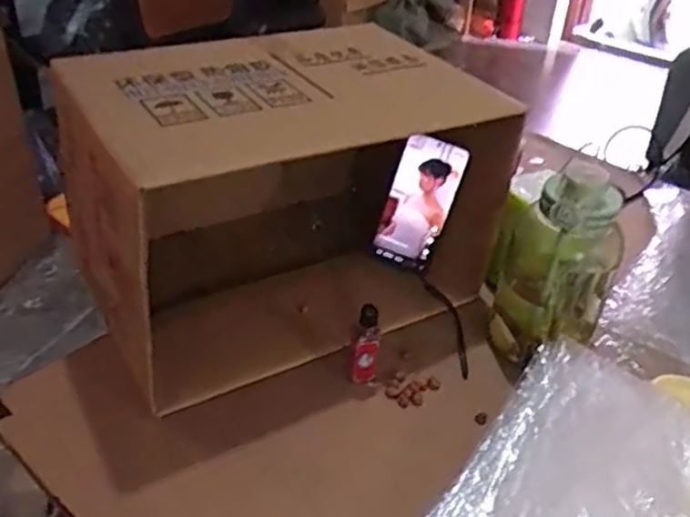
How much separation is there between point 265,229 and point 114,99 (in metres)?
0.300

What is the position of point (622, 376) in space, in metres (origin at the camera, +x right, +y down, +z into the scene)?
(0.255, 0.109, 0.630)

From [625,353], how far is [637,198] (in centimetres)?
35.9

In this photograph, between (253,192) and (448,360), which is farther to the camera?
(253,192)

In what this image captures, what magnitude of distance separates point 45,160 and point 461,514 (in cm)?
190.1

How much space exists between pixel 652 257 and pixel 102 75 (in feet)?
2.335

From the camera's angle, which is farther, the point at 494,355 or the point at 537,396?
the point at 494,355

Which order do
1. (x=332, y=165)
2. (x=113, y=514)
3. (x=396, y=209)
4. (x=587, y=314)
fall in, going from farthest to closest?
(x=332, y=165)
(x=396, y=209)
(x=587, y=314)
(x=113, y=514)

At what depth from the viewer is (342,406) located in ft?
2.194

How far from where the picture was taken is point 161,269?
2.697 feet

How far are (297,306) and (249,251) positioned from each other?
162 mm

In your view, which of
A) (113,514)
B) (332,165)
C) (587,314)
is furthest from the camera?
(332,165)

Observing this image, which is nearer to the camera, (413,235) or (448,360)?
(448,360)

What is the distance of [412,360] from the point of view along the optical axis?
2.425 feet

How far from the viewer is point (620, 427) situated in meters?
0.599

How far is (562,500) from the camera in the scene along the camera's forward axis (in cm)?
55.1

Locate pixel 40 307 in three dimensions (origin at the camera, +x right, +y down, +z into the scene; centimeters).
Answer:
(-85.8, 13.7, 192.6)

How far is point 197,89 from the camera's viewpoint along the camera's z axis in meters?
0.672

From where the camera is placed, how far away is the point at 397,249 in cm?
80.4

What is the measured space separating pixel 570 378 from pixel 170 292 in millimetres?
460

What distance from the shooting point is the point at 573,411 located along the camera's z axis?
604mm

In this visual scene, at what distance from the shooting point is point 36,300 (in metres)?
1.924

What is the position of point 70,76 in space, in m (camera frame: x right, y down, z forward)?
(-0.287, -0.191, 0.716)
